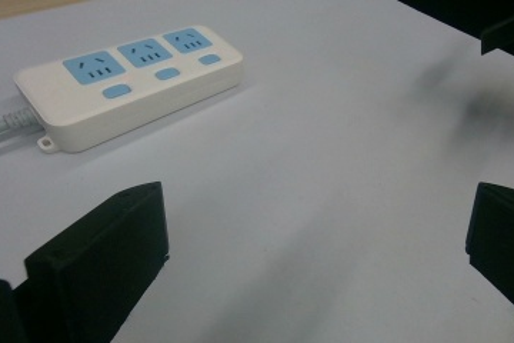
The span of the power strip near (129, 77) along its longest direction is 17 centimetres.
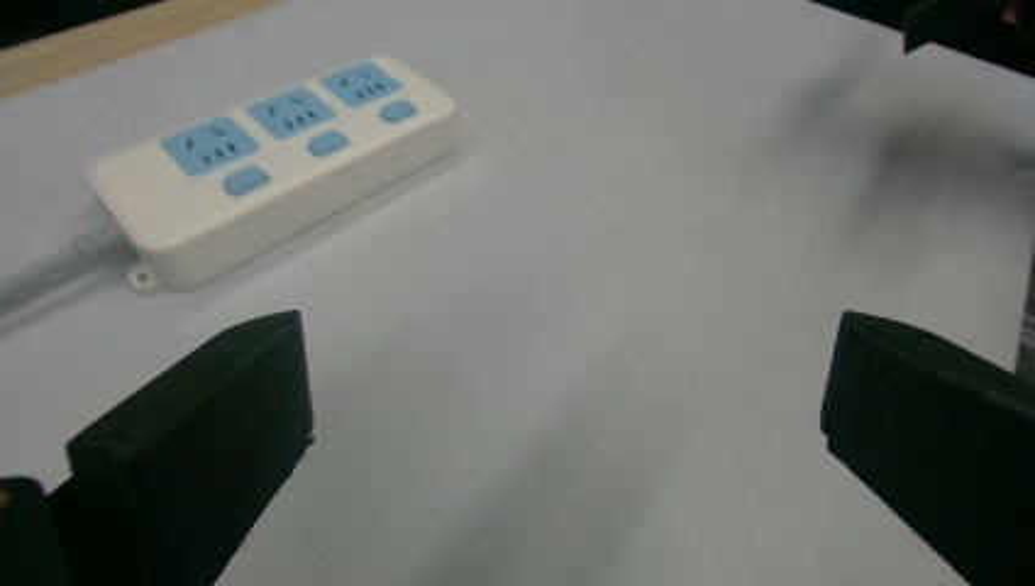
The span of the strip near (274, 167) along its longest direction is 16 centimetres.
